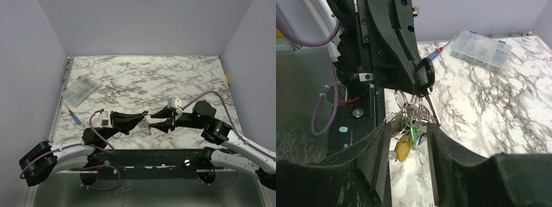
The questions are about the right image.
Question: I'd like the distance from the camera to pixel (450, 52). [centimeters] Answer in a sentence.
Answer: From the lens, pixel (450, 52) is about 66.0 centimeters away.

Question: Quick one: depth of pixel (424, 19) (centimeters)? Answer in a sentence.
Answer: Relative to the camera, pixel (424, 19) sits at a depth of 68.2 centimeters.

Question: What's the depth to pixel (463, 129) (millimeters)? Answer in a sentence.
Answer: Pixel (463, 129) sits 475 millimeters from the camera.

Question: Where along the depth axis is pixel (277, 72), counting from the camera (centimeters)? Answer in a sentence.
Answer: Seen from the camera, pixel (277, 72) lies at a depth of 58.6 centimeters.

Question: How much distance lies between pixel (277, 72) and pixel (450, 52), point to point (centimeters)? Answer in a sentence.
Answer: Pixel (450, 52) lies at a distance from pixel (277, 72) of about 63.5 centimeters.

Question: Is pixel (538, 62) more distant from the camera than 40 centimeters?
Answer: yes

